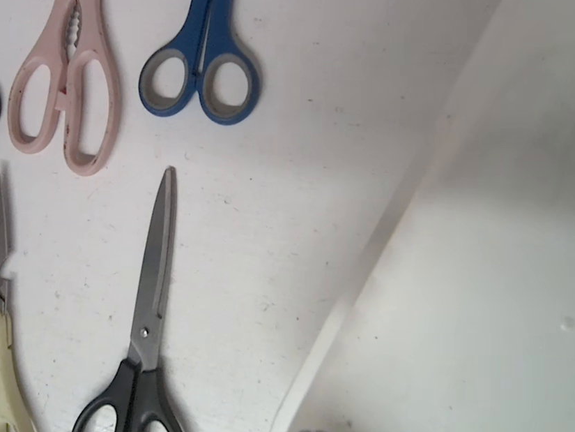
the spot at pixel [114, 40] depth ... 252 mm
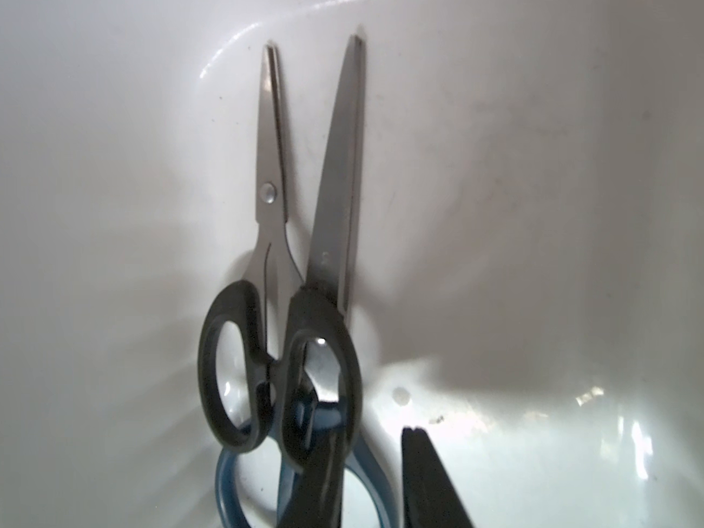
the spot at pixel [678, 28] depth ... 68 mm
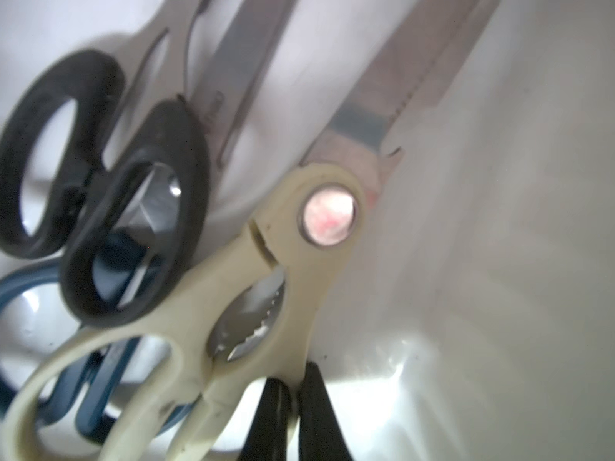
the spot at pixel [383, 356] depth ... 92 mm
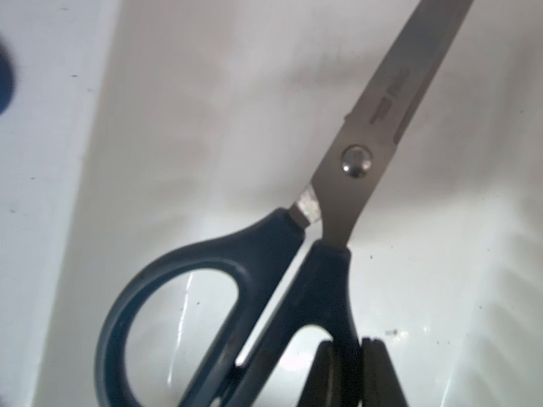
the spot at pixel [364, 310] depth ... 161 mm
